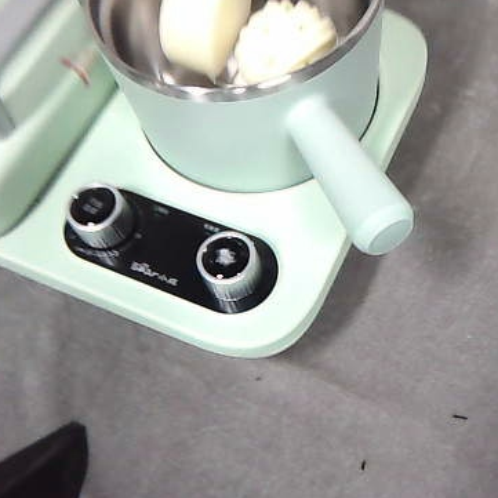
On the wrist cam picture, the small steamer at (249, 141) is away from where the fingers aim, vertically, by 0.028 m up.
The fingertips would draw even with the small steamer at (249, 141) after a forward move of 0.230 m.
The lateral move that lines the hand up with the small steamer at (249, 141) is 0.028 m left.
